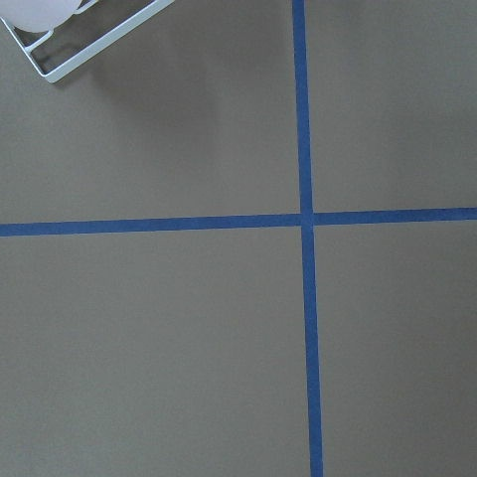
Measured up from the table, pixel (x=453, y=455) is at 0.0 cm.
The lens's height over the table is 37.1 cm.
